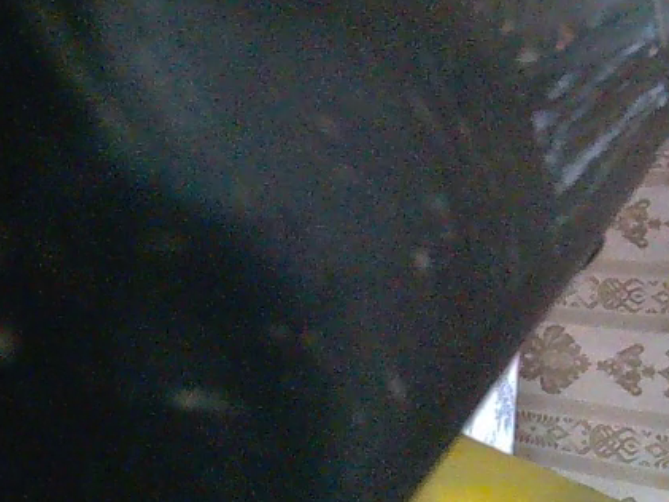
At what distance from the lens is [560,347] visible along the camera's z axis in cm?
61.8

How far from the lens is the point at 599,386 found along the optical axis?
59.6cm

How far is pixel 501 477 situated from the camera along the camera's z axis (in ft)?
0.239

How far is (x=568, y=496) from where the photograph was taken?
6.7 centimetres

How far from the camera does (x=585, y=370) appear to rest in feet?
1.982

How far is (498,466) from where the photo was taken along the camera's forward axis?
0.074 meters

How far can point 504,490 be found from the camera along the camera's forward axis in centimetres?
7.2
